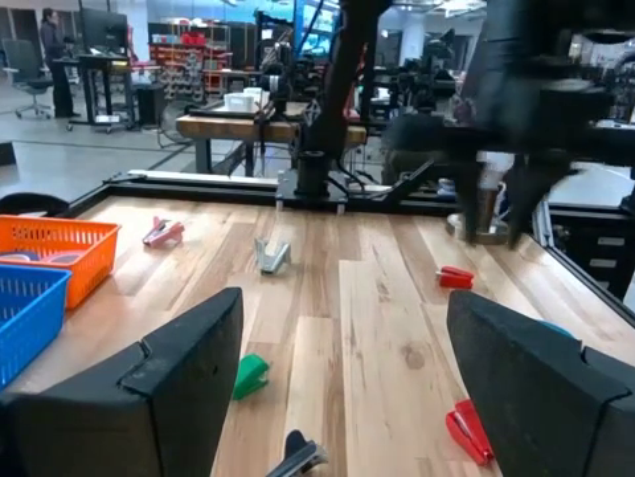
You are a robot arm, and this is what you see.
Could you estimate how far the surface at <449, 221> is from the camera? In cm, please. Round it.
74 centimeters

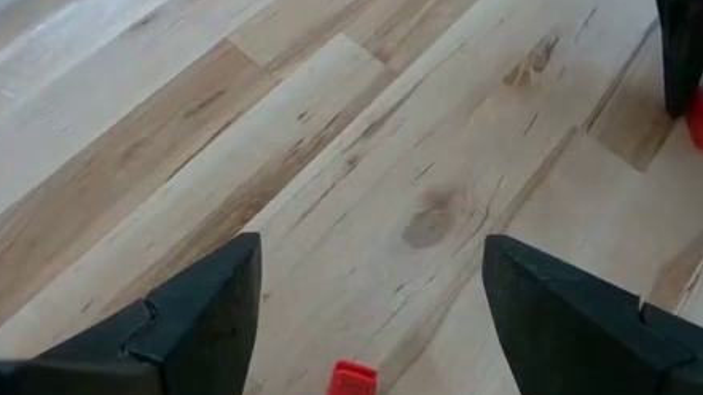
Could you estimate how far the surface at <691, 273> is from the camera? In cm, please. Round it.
27 centimeters

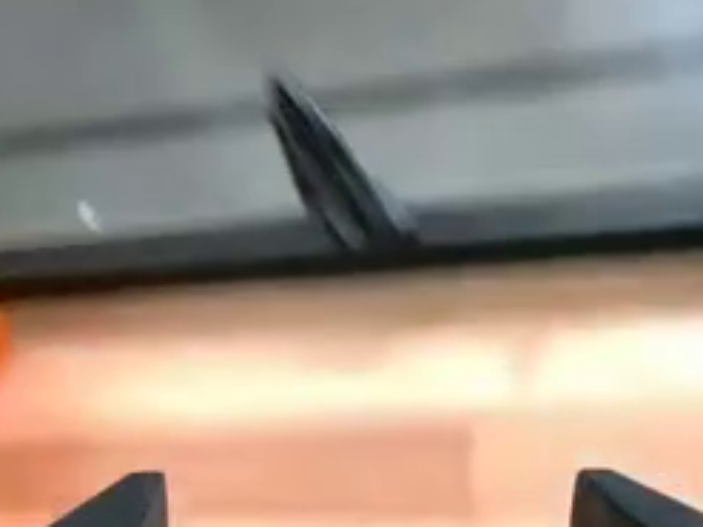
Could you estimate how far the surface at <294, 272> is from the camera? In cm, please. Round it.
33 centimeters

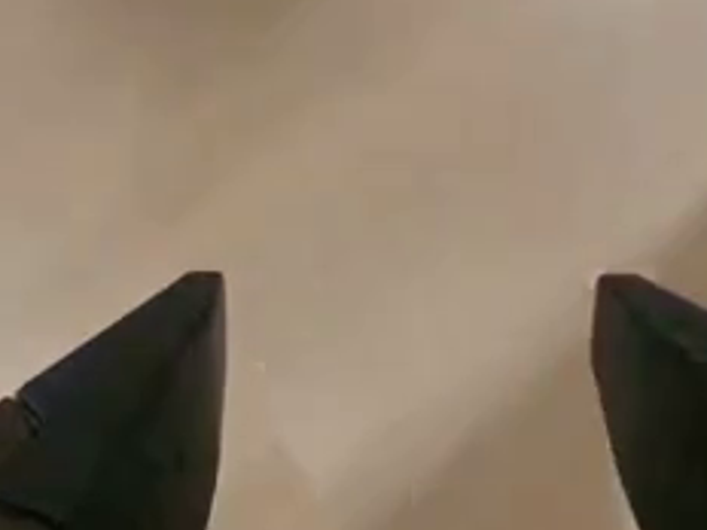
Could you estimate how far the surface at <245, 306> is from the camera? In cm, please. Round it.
21 centimeters

